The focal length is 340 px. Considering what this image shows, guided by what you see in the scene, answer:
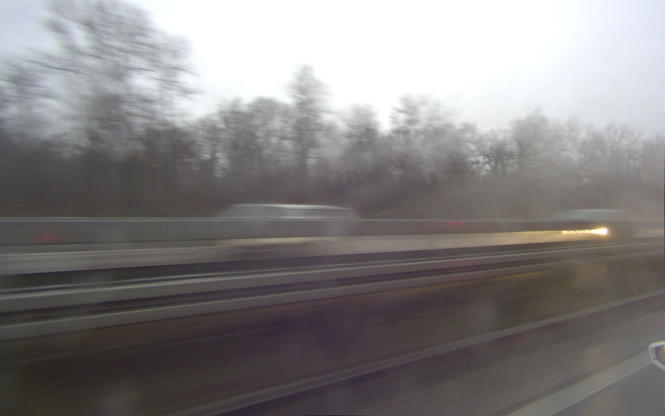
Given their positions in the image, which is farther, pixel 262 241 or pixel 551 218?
pixel 551 218

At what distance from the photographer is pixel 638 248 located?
8031 mm

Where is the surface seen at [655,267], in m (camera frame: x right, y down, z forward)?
(7.19, 1.23, 7.65)

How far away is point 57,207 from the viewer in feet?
8.91

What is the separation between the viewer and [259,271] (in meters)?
3.81

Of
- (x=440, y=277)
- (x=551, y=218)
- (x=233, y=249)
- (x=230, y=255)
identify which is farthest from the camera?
(x=551, y=218)

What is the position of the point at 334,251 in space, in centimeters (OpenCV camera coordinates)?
(-1, 53, 459)

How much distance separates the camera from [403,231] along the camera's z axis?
4.48 m

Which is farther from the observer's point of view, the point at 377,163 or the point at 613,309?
the point at 377,163

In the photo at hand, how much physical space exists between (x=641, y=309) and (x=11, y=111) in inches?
2152

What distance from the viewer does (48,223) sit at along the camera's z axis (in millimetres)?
2660

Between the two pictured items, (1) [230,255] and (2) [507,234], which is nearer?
(1) [230,255]

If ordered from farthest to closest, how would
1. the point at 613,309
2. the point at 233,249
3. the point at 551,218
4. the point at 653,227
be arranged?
the point at 653,227 > the point at 551,218 > the point at 613,309 > the point at 233,249

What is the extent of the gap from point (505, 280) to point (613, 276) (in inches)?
87.7

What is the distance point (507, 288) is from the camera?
5.73 meters

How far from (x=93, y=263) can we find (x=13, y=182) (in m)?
0.97

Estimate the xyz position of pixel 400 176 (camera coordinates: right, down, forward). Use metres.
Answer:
(9.05, -4.54, 47.26)

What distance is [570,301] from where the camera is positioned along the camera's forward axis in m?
5.28

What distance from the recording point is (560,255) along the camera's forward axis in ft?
20.4

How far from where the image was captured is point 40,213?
2720 millimetres

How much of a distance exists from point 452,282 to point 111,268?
4.57m

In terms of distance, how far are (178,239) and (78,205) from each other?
2.61ft

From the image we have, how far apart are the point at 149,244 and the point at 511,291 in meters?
5.10
